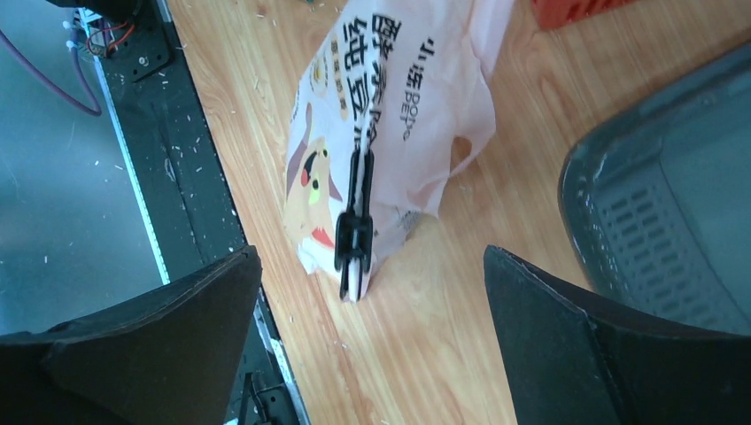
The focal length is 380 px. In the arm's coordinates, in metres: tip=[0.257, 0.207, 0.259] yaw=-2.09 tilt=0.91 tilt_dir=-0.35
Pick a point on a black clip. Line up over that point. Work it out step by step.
Black clip: pixel (352, 245)
Where the gripper would land: (422, 231)
Gap right in the image ~ -0.024 m
Gap up in the image ~ -0.002 m
Image right, in the arm's axes = (cos(yaw), sin(yaw)) = (cos(-2.09), sin(-2.09)) = (-0.496, -0.868)
Image up, in the arm's axes = (-sin(yaw), cos(yaw)) = (0.868, -0.496)
Move = gap right * image right + gap up * image up = -0.024 * (-0.496, -0.868) + (-0.002) * (0.868, -0.496) = (0.010, 0.022) m
New position = tip + move = (0.257, 0.207) + (0.010, 0.022) = (0.267, 0.229) m
Distance to move = sqrt(0.010**2 + 0.022**2) = 0.024 m
Already lined up (within 0.02 m)? 0.024 >= 0.02, so no
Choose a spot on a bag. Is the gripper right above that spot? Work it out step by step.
Bag: pixel (392, 96)
Where the gripper would land: (422, 231)
Gap right in the image ~ -0.001 m
Gap up in the image ~ 0.090 m
Image right, in the arm's axes = (cos(yaw), sin(yaw)) = (cos(-2.09), sin(-2.09)) = (-0.496, -0.868)
Image up, in the arm's axes = (-sin(yaw), cos(yaw)) = (0.868, -0.496)
Move = gap right * image right + gap up * image up = -0.001 * (-0.496, -0.868) + 0.090 * (0.868, -0.496) = (0.079, -0.044) m
New position = tip + move = (0.257, 0.207) + (0.079, -0.044) = (0.336, 0.163) m
Distance to move = sqrt(0.079**2 + (-0.044)**2) = 0.090 m
Lined up (within 0.02 m)? 0.090 >= 0.02, so no
